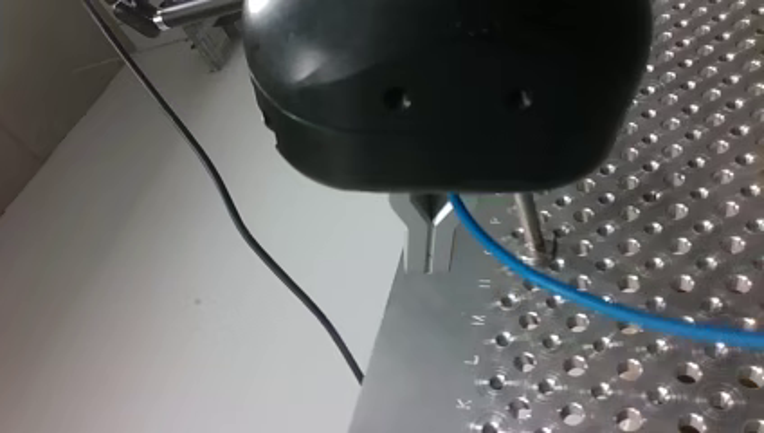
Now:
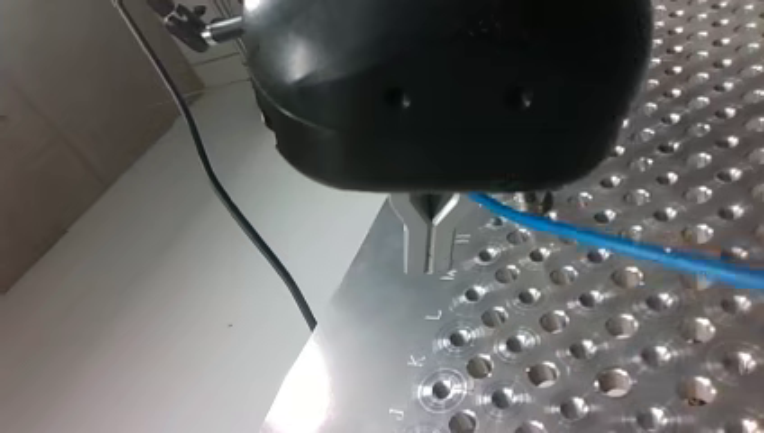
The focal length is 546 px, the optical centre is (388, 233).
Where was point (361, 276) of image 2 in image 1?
[397, 322]
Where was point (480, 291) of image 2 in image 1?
[508, 336]
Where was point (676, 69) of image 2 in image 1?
[650, 111]
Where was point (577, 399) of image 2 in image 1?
out of view
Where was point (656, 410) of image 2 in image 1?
out of view
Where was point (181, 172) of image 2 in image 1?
[123, 142]
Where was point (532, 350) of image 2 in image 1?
[561, 395]
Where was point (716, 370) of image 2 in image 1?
[706, 408]
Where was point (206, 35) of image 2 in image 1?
[157, 20]
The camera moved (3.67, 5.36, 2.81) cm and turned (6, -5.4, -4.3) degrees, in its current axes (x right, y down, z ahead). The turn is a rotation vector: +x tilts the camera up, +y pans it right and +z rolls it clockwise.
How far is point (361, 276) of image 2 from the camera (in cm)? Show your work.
In image 1: (397, 322)
Lens distortion: small
Without the rotation = (397, 322) rotated by (-6, 5.4, 4.3) degrees = (440, 385)
Disparity in y = 385 - 276 = 109 px
Pixels from centre = 385 - 233 = 152 px
Depth = (focal length * move down - pixels from centre * move ahead) / disparity = (546 * 5.36 - 152 * 2.81) / 109 = (2926.56 - 427.12) / 109 = 2499.44 / 109 = 22.9 cm
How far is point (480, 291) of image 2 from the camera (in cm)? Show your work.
In image 1: (508, 336)
Lens distortion: small
Without the rotation = (508, 336) rotated by (-6, 5.4, 4.3) degrees = (557, 411)
Disparity in y = 411 - 291 = 120 px
Pixels from centre = 411 - 233 = 178 px
Depth = (focal length * move down - pixels from centre * move ahead) / disparity = (546 * 5.36 - 178 * 2.81) / 120 = (2926.56 - 500.18) / 120 = 2426.38 / 120 = 20.2 cm
